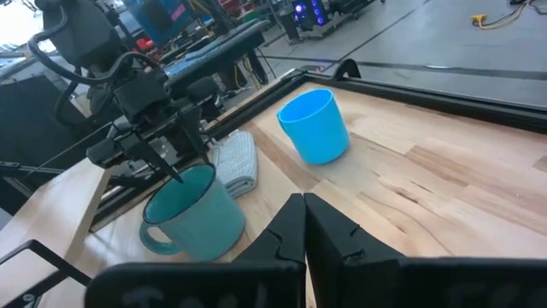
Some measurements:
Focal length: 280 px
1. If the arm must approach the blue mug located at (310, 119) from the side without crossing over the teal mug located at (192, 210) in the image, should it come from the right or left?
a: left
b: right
b
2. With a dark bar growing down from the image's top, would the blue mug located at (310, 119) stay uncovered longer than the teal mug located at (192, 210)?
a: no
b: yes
a
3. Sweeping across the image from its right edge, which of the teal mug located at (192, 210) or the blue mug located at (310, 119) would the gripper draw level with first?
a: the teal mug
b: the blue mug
b
